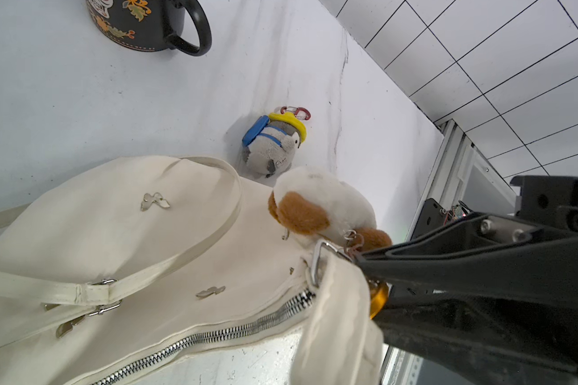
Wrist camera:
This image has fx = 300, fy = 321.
If this image loads line by line from the top down, which of the small plush toy near <273, 139> or the strap near <73, 295> appears on screen first?
the small plush toy
If you rotated the image a half turn, which side of the strap near <73, 295> would the small plush toy near <273, 139> be on, right or left?
left
Counting sideways only, which of the small plush toy near <273, 139> or the strap near <73, 295> sits farther from the right side of the frame?
the strap
If the picture were flipped upside down, would the small plush toy near <273, 139> be below the strap near <73, 295>?
yes
When painting this scene from back to front, would the small plush toy near <273, 139> be painted before the strap near <73, 295>?
yes
Suppose a robot must pull the cream-white bag near <157, 221>, not push it, so it lines up with the image centre. Which side of the cream-white bag near <157, 221> should the gripper hold, right or left?
right
